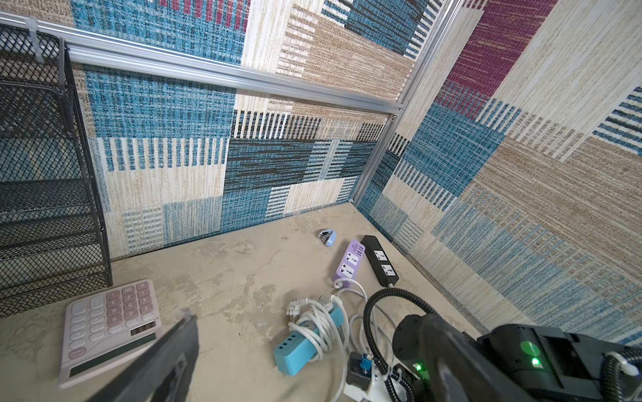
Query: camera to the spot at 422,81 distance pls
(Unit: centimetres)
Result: 72.7 cm.
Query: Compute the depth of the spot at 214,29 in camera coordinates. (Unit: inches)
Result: 13.0 in.
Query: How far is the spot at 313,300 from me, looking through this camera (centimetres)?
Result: 49.1 cm.
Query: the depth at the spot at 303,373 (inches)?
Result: 16.7 in.
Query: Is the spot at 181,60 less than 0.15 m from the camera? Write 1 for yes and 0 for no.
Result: 0
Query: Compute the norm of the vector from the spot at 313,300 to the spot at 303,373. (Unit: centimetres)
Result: 11.9 cm.
